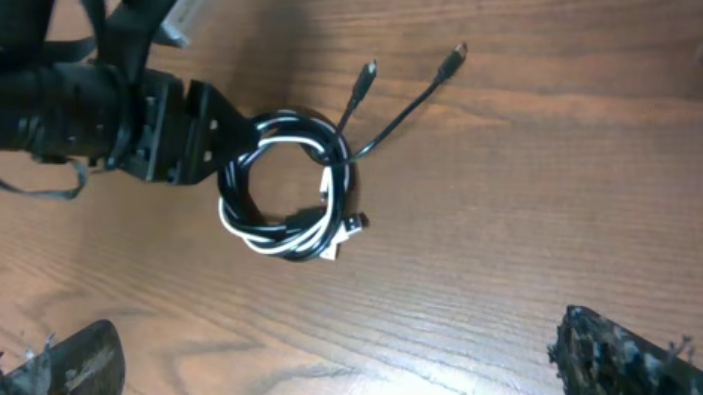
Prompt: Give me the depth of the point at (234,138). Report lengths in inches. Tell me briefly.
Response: The distance from the camera to the point at (234,138) is 13.0 inches.

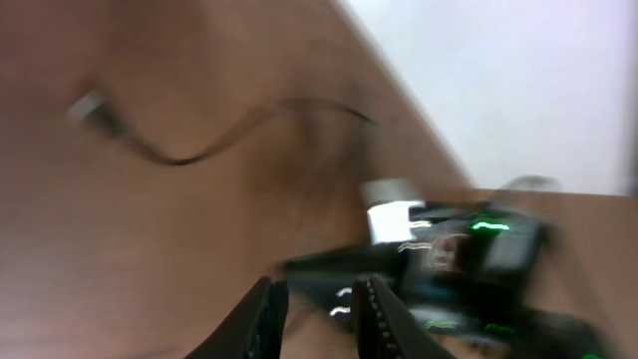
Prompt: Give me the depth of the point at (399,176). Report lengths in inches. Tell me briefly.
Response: The distance from the camera to the point at (399,176) is 27.6 inches.

